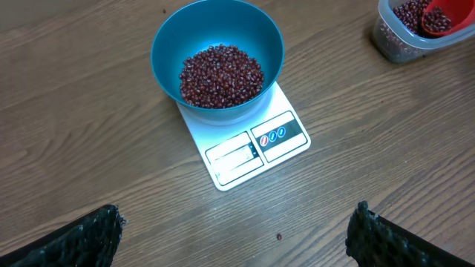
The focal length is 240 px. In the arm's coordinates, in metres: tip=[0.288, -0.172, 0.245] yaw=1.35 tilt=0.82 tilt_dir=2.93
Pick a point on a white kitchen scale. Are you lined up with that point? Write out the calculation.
White kitchen scale: pixel (255, 144)
Going straight down, the gripper lands at: (238, 223)
Error right in the picture ≈ 0.023 m
Error up in the picture ≈ 0.106 m
Picture right, in the arm's axes = (cos(yaw), sin(yaw)) = (cos(1.35), sin(1.35)) = (0.219, 0.976)
Picture up, in the arm's axes = (-sin(yaw), cos(yaw)) = (-0.976, 0.219)
Move = error right × picture right + error up × picture up = 0.023 × (0.219, 0.976) + 0.106 × (-0.976, 0.219) = (-0.098, 0.046) m
Goal = tip + move = (0.288, -0.172) + (-0.098, 0.046) = (0.190, -0.126) m
Distance to move = √((-0.098)² + 0.046²) = 0.108 m
Lined up (within 0.02 m)? 0.108 ≥ 0.02, so no
